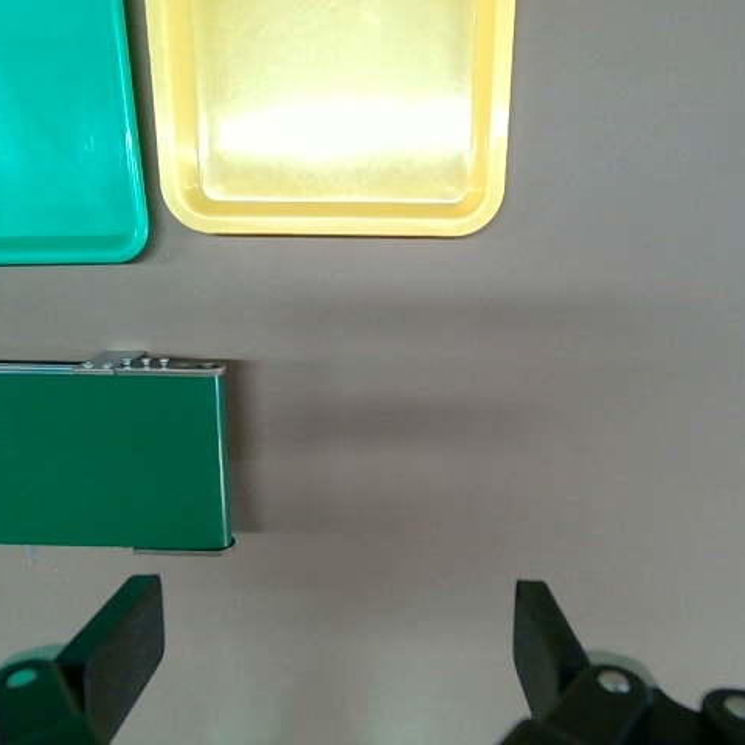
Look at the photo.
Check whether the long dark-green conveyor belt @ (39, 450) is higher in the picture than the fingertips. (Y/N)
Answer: Y
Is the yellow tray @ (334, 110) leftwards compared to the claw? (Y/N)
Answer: Y
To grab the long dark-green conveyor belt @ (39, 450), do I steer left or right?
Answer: left
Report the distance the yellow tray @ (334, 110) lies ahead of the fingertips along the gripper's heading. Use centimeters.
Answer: 33.4 cm
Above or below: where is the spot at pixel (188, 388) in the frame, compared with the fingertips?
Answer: above
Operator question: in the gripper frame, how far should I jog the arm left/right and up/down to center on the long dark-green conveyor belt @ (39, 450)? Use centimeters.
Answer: 26.0 cm left; 3.6 cm down
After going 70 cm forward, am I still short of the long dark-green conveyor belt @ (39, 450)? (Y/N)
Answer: N
